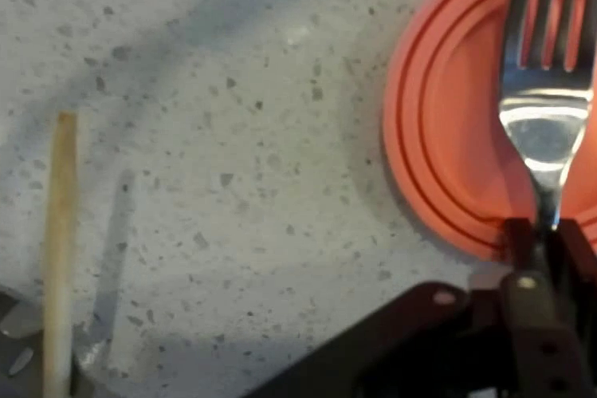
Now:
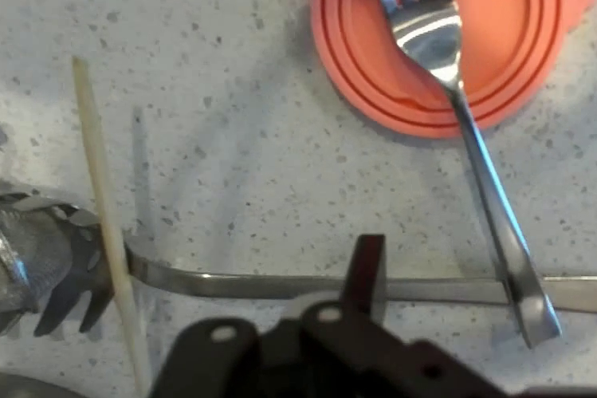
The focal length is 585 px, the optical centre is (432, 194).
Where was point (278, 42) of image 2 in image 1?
[336, 120]
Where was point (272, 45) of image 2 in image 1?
[327, 123]
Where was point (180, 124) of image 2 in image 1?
[182, 201]
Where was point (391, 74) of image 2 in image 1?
[475, 184]
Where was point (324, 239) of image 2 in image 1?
hidden
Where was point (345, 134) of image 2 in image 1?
[396, 245]
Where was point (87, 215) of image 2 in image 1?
[27, 314]
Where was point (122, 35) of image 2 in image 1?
[128, 77]
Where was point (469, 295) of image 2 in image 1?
out of view
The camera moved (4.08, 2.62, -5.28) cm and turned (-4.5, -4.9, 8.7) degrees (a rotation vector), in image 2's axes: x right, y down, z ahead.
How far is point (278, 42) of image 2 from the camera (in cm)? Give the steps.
In image 1: (336, 120)
Lens distortion: small
With the camera's turn undone = (336, 120) rotated by (4.5, 4.9, -8.7) degrees = (372, 86)
Parallax in x = 372 - 278 = 94 px
Pixels from centre = 372 - 432 = -60 px
Depth = (focal length * move right - pixels from centre * move ahead) / parallax = (585 * 4.08 - (-60) * (-5.28)) / 94 = (2386.8 - 316.8) / 94 = 2070 / 94 = 22.0 cm
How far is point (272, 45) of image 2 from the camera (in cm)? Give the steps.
In image 1: (327, 123)
Lens distortion: small
With the camera's turn undone = (327, 123) rotated by (4.5, 4.9, -8.7) degrees = (364, 90)
Parallax in x = 364 - 272 = 92 px
Pixels from centre = 364 - 432 = -68 px
Depth = (focal length * move right - pixels from centre * move ahead) / parallax = (585 * 4.08 - (-68) * (-5.28)) / 92 = (2386.8 - 359.04) / 92 = 2027.76 / 92 = 22.0 cm
